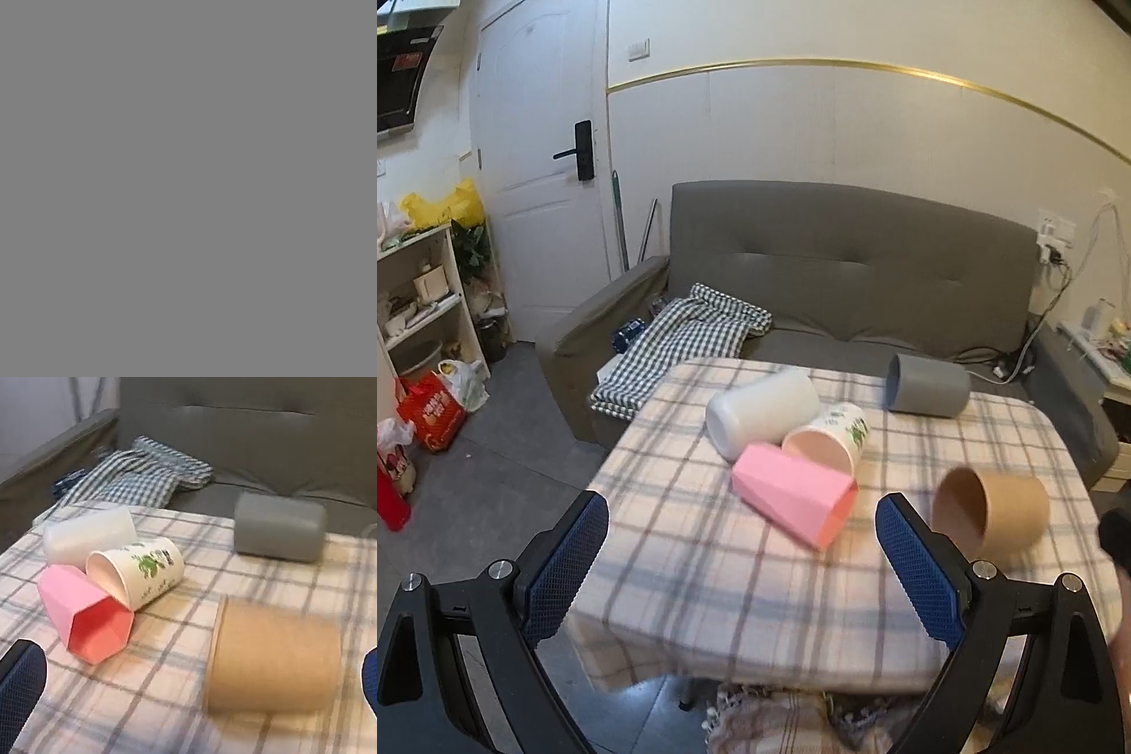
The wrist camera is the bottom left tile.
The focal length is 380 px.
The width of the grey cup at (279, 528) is 0.07 m.
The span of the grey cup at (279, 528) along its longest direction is 0.10 m.
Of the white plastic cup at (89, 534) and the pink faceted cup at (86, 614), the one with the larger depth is the white plastic cup.
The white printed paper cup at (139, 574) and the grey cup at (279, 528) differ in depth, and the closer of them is the white printed paper cup.
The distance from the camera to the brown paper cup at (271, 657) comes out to 0.24 m.
